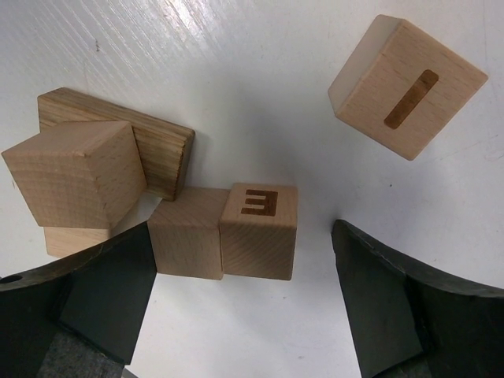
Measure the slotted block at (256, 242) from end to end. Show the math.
Real size ≈ 4.0 cm
Edges: (253, 277), (261, 185)
Size in the image = sqrt((261 - 253)^2 + (277 - 185)^2) = 92 px
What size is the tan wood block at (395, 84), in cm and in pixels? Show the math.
Real size ≈ 3.8 cm
Edges: (351, 55), (449, 120)
Size in the image = sqrt((449 - 351)^2 + (120 - 55)^2) = 118 px
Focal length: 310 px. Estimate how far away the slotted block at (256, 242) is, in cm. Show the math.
Distance from the camera = focal length * real size / size in the image = 310 * 4.0 / 92 = 13.5 cm
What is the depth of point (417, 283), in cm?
7.4
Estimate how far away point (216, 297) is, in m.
0.188
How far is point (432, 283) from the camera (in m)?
0.073
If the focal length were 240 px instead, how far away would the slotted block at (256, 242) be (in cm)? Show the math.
Distance from the camera = focal length * real size / size in the image = 240 * 4.0 / 92 = 10.4 cm
